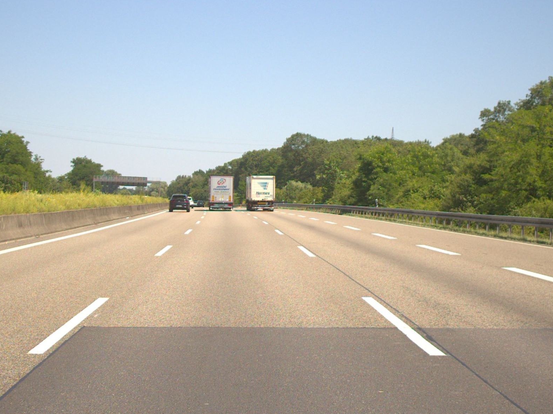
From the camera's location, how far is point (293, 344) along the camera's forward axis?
480 inches

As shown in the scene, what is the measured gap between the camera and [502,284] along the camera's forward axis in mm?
20464

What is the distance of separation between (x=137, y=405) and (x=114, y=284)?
36.4ft

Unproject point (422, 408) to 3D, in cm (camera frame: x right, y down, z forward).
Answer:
(103, 142, 855)

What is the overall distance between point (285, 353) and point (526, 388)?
8.93ft

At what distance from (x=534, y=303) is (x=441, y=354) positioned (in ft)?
19.1

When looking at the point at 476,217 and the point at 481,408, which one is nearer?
the point at 481,408

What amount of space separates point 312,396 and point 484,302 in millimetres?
8541

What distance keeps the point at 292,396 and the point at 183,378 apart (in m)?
1.16

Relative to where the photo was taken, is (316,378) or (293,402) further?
(316,378)

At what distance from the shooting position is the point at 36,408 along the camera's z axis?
852 cm

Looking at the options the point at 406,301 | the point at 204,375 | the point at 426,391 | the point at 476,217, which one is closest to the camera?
the point at 426,391

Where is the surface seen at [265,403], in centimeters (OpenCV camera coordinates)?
(-8, 140, 864)

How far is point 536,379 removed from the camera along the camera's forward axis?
9986 millimetres

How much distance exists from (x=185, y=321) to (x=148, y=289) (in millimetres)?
4567

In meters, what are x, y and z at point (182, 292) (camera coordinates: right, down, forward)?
(-1.42, 1.28, 18.14)

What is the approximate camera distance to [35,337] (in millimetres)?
12463

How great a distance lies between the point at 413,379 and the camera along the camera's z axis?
995 centimetres

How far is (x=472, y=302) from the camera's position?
56.1 ft

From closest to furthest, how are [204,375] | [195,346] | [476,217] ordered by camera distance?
[204,375]
[195,346]
[476,217]

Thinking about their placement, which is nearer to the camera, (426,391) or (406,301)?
(426,391)

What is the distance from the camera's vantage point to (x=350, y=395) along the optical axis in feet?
29.4

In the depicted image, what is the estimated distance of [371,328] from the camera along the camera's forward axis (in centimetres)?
1393
